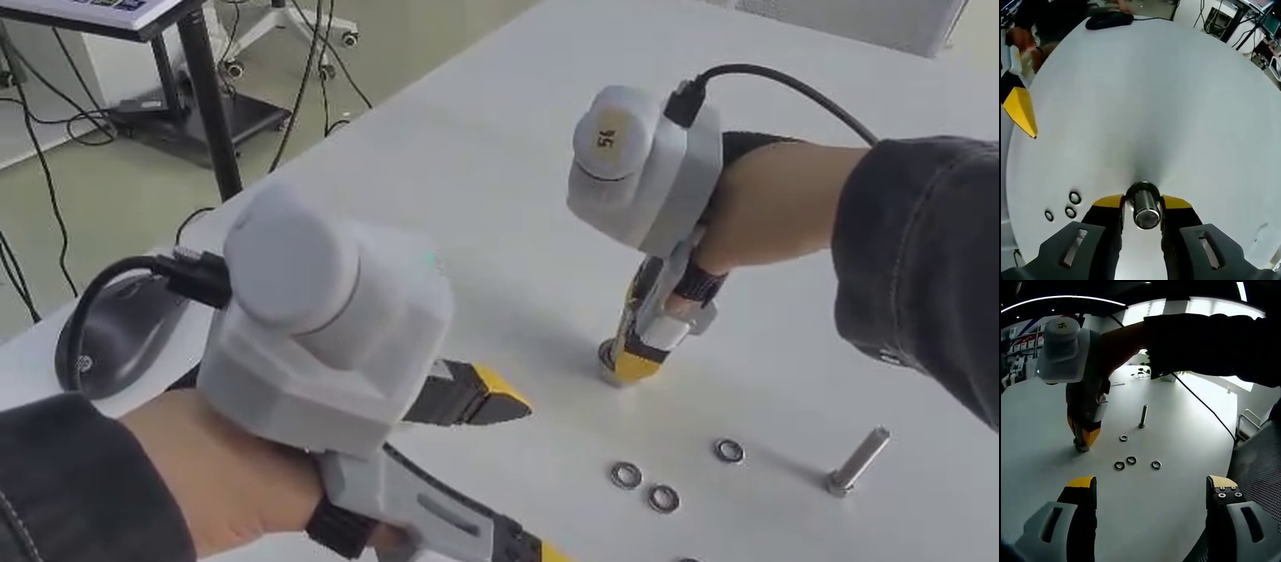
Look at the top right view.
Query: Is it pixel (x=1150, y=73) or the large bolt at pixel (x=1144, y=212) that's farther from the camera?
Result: pixel (x=1150, y=73)
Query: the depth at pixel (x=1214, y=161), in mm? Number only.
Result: 144
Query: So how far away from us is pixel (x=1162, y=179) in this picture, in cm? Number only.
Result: 13.8
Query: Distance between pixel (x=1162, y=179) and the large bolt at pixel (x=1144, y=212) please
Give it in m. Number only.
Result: 0.072
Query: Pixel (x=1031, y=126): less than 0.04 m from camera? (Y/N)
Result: N
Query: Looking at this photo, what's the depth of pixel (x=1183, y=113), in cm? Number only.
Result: 15.2
